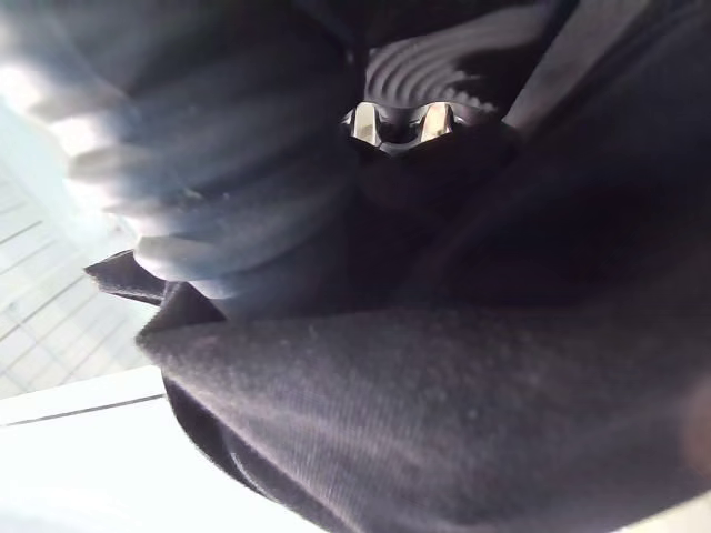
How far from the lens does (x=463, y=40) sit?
76 mm

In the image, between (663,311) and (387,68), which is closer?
(663,311)

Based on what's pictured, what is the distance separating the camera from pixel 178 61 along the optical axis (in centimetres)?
3.9

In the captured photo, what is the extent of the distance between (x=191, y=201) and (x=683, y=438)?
71 millimetres

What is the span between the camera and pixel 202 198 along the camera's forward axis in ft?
0.168

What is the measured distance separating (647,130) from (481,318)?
41 mm

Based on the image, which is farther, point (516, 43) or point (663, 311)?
point (516, 43)

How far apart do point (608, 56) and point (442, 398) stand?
0.211ft

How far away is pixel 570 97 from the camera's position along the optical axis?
0.206 feet

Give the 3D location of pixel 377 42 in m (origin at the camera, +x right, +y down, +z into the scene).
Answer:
(0.005, -0.042, 0.059)

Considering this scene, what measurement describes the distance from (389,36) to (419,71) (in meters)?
0.030

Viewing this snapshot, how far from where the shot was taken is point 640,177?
0.174 ft

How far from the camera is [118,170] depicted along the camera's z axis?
0.046 m

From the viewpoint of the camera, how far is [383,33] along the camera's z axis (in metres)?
0.060

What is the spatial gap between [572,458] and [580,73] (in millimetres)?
66

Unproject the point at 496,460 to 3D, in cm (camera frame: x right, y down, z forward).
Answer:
(1.8, 2.2, 4.1)

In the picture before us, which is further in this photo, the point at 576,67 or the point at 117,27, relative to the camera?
the point at 576,67

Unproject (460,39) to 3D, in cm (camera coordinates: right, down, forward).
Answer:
(2.6, -5.5, 7.6)

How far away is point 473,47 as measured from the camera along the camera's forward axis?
0.258 feet

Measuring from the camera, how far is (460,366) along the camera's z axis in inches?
1.74

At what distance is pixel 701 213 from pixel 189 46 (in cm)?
7.0
